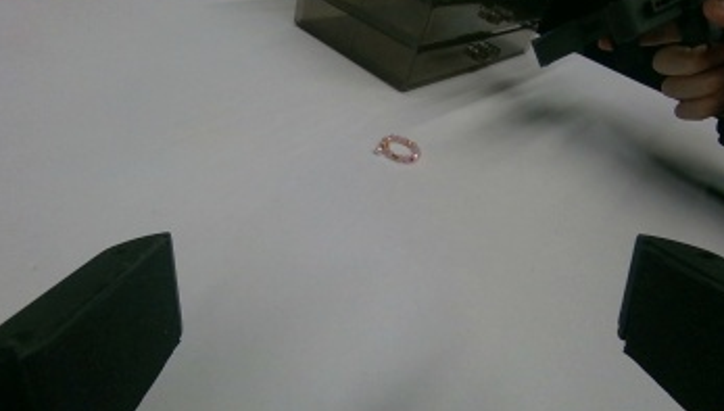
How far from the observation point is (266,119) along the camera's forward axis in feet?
0.948

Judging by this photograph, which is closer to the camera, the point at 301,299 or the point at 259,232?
the point at 301,299

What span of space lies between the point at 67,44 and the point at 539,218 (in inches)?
12.79

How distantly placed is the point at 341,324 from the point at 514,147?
0.719ft

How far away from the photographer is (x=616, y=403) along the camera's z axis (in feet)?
0.642

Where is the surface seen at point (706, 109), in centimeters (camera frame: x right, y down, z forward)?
(25.6, -7.1, 33.9)

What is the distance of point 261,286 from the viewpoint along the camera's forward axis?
195 millimetres

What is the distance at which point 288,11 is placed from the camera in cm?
43.0

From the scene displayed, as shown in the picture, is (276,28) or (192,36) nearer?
(192,36)

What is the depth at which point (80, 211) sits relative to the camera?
200mm

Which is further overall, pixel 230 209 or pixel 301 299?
pixel 230 209

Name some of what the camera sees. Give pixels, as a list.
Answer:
- ring [397,149]

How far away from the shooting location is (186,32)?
1.148 ft

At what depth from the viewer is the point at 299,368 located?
0.172 meters

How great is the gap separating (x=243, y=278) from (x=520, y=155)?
0.761 feet

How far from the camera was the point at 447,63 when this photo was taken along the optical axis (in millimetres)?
387

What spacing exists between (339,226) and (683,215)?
269 mm

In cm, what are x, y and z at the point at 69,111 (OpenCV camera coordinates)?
(-16.1, -5.2, 24.9)
